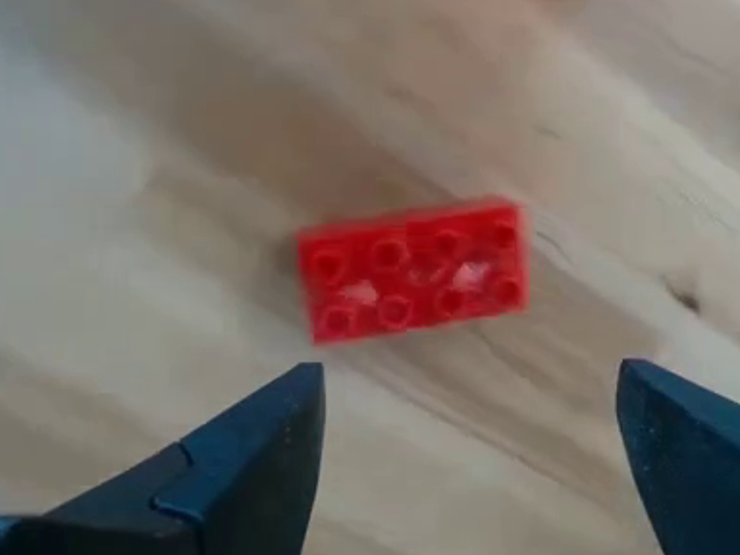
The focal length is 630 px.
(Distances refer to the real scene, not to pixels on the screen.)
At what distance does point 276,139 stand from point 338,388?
81mm

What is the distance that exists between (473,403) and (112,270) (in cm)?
12.3

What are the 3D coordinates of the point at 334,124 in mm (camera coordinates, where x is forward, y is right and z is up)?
(189, -10, 46)

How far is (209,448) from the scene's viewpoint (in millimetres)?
75

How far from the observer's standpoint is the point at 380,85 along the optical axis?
0.188 metres

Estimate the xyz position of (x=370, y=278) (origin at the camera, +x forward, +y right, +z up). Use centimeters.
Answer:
(18.0, 0.1, 0.0)

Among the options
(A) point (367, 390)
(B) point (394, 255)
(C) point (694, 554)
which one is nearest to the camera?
(C) point (694, 554)

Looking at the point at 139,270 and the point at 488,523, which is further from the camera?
the point at 488,523

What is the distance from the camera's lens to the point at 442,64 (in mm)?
188

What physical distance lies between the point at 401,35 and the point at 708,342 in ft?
0.500

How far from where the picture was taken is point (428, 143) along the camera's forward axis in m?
0.193

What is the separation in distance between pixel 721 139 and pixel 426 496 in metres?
0.160

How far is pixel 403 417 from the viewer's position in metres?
0.212

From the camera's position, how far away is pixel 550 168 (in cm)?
19.9

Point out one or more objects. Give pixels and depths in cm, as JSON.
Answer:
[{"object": "red block", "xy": [411, 268], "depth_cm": 18.0}]

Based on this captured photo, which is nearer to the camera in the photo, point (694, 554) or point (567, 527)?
point (694, 554)

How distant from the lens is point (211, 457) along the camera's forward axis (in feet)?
0.237

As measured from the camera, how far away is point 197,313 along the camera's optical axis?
19.7 cm
